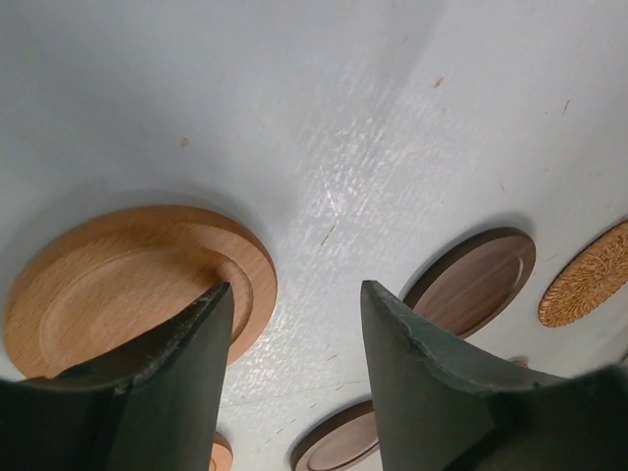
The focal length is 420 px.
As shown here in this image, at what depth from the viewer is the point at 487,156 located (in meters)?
0.180

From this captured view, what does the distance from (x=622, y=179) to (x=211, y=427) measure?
10.18 inches

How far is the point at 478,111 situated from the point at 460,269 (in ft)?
0.282

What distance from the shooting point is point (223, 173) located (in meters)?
0.128

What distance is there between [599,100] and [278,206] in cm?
15.4

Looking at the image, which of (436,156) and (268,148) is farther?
(436,156)

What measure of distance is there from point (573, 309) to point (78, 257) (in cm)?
34.9

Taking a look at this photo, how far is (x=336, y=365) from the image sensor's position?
235mm

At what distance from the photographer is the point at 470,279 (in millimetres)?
227

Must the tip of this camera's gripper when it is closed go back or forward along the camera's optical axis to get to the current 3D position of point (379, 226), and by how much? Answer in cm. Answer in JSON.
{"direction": "forward", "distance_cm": 2.8}

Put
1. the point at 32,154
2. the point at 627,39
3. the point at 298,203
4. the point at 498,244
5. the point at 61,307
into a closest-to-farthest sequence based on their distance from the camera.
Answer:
the point at 32,154 < the point at 61,307 < the point at 298,203 < the point at 627,39 < the point at 498,244

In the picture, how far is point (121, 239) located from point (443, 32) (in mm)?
117

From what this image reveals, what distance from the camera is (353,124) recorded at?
0.139m

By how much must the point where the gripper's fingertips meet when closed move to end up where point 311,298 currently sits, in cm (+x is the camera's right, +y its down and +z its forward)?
(0.6, 0.9, 3.9)

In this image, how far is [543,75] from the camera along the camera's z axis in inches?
6.47

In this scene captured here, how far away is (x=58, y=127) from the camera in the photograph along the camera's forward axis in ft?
0.328

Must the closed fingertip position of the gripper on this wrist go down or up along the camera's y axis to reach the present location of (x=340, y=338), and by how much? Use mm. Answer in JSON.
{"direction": "down", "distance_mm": 34}

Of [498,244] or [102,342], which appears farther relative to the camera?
[498,244]

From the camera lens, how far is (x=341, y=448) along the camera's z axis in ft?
1.001

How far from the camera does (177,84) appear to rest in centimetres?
10.6

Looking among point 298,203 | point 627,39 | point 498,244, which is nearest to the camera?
point 298,203

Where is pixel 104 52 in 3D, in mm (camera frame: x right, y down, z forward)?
(-48, -42, 95)

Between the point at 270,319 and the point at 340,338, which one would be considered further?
the point at 340,338

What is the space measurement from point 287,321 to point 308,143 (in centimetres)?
8.8

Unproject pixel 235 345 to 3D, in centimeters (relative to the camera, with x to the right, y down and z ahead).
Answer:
(-3.2, 4.5, 17.1)

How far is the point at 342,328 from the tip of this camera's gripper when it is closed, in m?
0.074

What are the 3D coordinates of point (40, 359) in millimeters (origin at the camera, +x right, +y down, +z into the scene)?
(-90, 41, 135)
